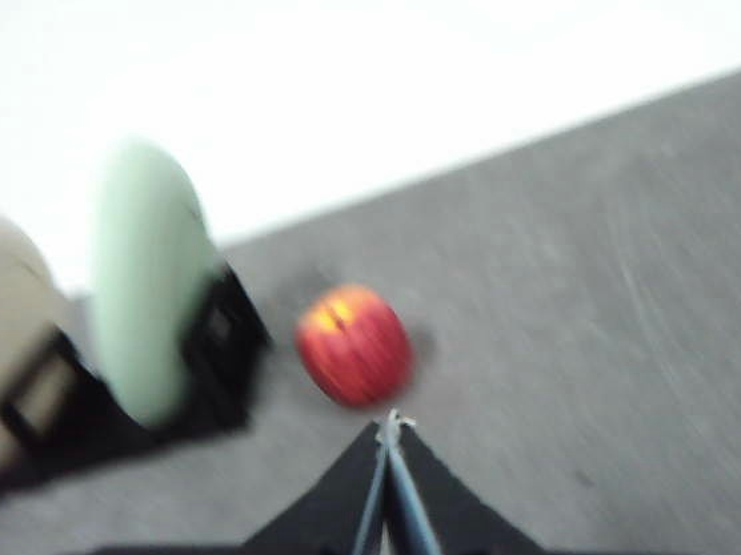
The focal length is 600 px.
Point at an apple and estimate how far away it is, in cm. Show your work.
Pixel: (355, 345)
Edges: (312, 376), (399, 319)
Size in the image = √((399 - 312)² + (376 - 319)²) = 104 px
True size ≈ 6.8 cm
Depth = focal length × true size / size in the image = 600 × 6.8 / 104 = 39.2 cm
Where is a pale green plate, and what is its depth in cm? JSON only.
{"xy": [147, 282], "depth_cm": 37.1}
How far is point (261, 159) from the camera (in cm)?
74.9
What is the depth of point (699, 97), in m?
0.678
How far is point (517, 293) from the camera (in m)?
0.468
